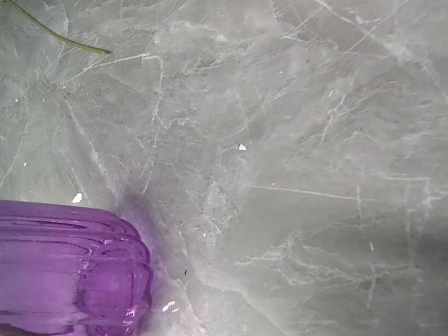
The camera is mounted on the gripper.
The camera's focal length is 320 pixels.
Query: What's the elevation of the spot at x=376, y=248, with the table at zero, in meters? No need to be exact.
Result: 0.00 m
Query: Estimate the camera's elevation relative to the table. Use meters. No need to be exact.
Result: 0.18 m
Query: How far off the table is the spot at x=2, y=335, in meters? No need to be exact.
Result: 0.09 m
